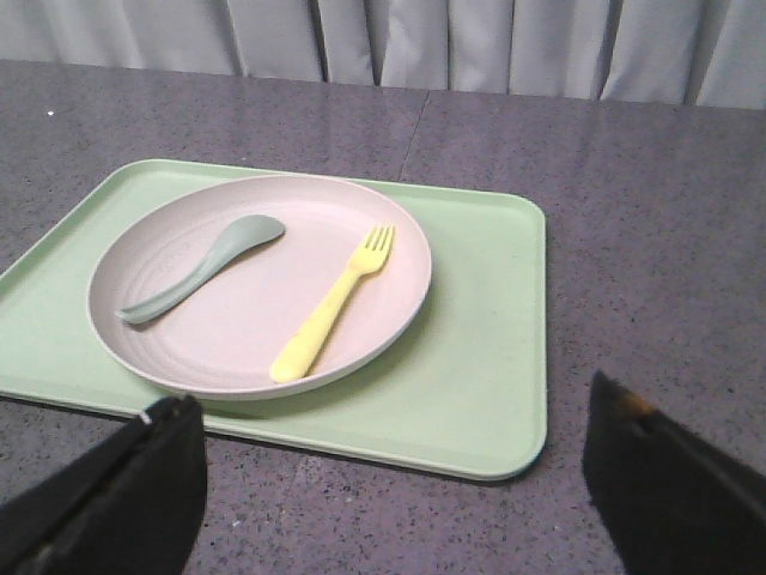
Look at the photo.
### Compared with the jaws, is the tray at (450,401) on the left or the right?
right

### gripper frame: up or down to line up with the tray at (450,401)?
down

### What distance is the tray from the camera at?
~339 millimetres

